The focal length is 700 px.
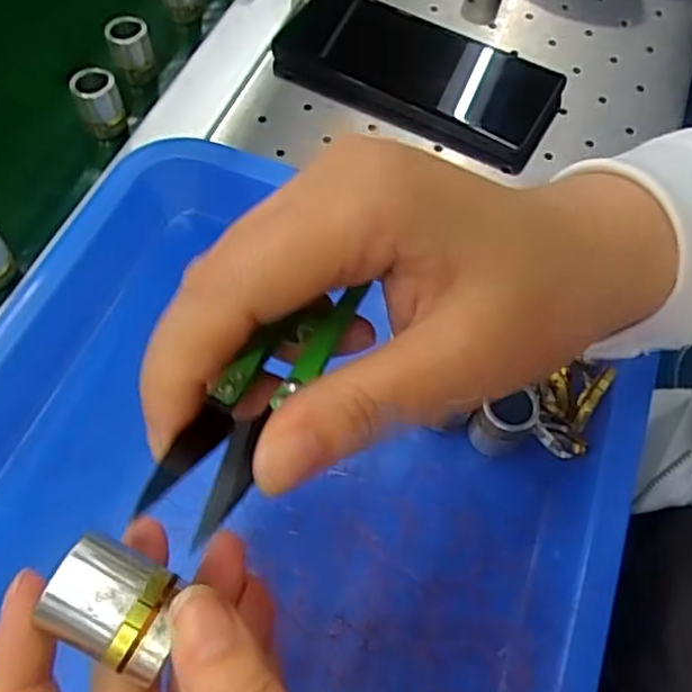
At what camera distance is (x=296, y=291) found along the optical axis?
14.1cm

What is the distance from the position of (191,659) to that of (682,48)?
461mm

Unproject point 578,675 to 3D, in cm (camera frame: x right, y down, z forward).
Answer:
(7.7, 10.9, 23.3)

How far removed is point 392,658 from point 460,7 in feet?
1.398

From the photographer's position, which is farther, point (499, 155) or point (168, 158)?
point (499, 155)

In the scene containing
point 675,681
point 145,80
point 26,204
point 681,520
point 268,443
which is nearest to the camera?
point 268,443

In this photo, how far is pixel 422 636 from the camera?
0.251m

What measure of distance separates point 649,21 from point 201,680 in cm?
47.6

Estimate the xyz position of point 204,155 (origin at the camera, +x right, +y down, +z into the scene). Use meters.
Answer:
(-0.069, -0.092, 0.340)

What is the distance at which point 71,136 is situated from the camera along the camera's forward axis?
0.389 metres

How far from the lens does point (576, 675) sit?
233 mm

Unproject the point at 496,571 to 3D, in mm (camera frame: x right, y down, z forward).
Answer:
(56, 83, 260)

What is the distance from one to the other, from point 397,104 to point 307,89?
56mm

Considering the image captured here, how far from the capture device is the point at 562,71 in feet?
1.406

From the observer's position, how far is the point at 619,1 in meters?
0.466

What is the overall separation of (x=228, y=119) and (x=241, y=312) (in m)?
0.288

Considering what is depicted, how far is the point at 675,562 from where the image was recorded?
10.74 inches

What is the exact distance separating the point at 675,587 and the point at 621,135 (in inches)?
10.10

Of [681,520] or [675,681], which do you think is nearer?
[675,681]

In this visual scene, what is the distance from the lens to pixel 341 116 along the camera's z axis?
41.0 centimetres

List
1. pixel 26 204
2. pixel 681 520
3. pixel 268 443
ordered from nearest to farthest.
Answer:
pixel 268 443 < pixel 681 520 < pixel 26 204

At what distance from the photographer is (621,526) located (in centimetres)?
26.8

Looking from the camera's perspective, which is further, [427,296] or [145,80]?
[145,80]
